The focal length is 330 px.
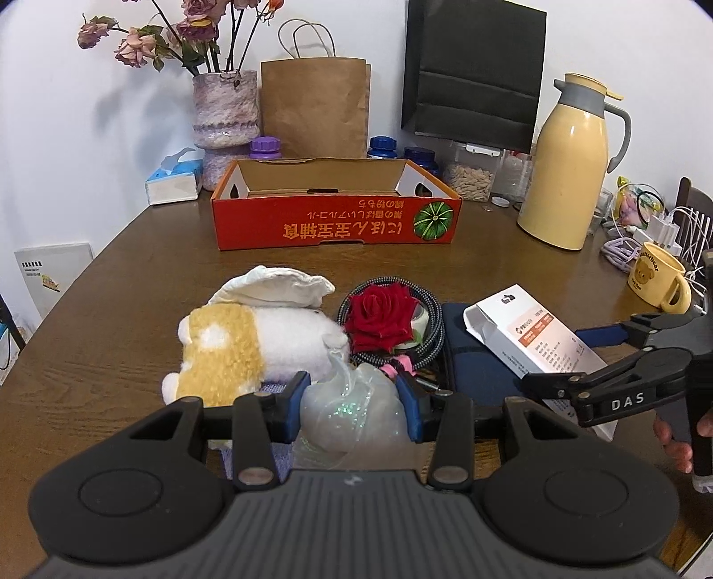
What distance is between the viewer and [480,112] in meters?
0.52

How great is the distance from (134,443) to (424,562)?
2.62 inches

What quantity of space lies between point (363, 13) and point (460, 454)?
736 millimetres

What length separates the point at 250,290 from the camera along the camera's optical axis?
0.20m

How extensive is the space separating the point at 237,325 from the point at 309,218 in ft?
0.73

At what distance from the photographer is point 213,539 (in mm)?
39

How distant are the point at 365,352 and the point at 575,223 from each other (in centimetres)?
45.8

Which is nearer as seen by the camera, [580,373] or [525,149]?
[580,373]

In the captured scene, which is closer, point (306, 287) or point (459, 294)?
point (306, 287)

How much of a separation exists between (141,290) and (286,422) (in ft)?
1.05

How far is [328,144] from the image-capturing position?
0.58m

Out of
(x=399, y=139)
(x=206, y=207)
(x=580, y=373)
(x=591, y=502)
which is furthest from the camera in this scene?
(x=399, y=139)

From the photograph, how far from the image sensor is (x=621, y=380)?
0.14 m

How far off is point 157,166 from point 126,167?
93mm

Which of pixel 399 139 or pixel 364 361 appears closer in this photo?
pixel 364 361

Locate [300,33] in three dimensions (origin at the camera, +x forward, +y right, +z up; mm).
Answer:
(506, -107, 529)

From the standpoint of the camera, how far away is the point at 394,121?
63.5 centimetres

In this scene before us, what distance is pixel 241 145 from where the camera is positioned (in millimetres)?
543

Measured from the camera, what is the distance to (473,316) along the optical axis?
248mm

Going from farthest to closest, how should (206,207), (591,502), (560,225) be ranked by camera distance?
(206,207) → (560,225) → (591,502)

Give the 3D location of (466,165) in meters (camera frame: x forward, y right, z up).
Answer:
(0.597, 0.223, 0.260)

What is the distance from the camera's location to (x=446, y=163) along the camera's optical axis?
624 millimetres

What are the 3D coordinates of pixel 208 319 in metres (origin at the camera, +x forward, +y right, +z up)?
(0.199, -0.093, -0.014)
